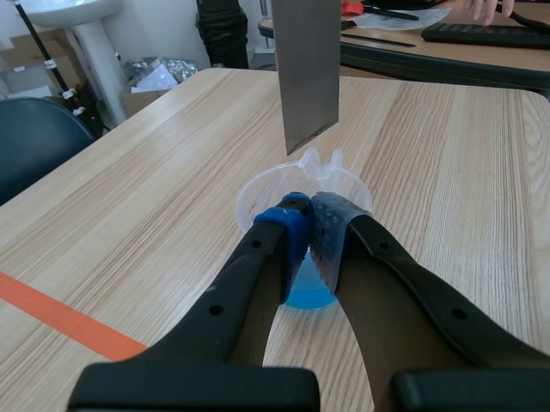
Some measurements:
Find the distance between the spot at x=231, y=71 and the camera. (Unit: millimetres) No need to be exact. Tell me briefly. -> Estimated at 675 mm.
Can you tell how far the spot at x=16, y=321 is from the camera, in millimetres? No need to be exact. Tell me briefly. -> 290 mm or so.
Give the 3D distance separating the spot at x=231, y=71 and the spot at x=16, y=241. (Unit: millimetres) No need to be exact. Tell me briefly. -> Roughly 480 mm.
